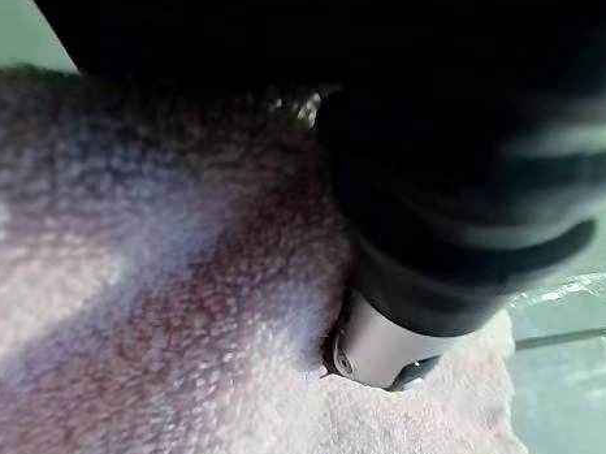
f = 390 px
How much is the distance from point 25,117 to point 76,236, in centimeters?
2.6cm.
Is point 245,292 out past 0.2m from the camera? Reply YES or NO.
NO.
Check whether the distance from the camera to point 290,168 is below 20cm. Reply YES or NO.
YES.
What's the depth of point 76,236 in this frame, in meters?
0.086m.
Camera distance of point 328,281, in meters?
0.088m.
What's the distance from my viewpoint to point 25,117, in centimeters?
8.0cm.
